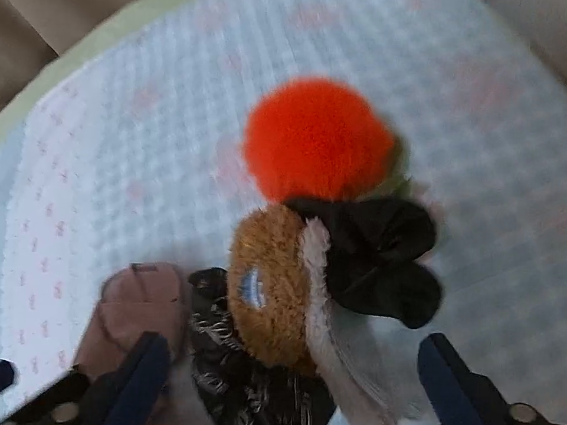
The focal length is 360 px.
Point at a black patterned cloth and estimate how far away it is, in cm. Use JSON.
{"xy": [268, 415], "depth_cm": 15.1}
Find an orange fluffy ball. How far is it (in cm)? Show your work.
Position in the image: (314, 138)
Edge pixels: (244, 142), (393, 136)
Apparent span = sqrt((393 - 244)^2 + (142 - 136)^2) = 149 px
Real span ≈ 7.6 cm
Distance from the camera = focal length * real span / apparent span = 360 * 7.6 / 149 = 18.4 cm
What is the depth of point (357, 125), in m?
0.168
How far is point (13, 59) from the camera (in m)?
0.461
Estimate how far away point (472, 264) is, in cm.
16.9
